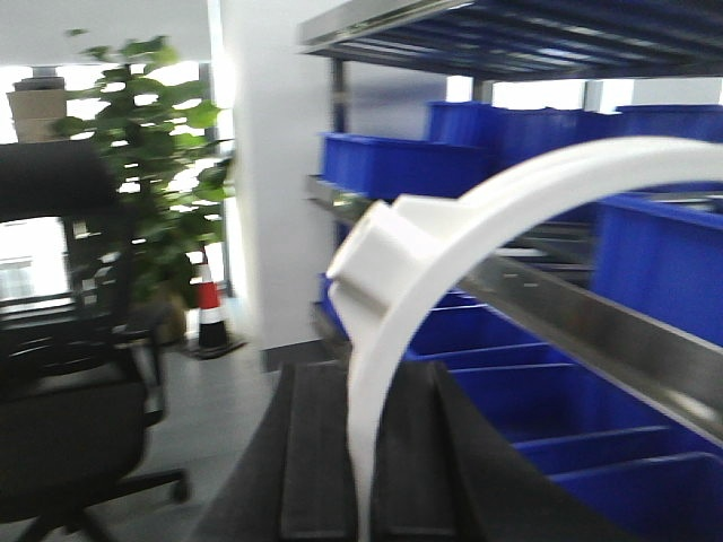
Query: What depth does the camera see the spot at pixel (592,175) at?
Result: Its depth is about 9.3 cm.
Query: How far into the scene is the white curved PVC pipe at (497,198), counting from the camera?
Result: It's 9.4 cm away.
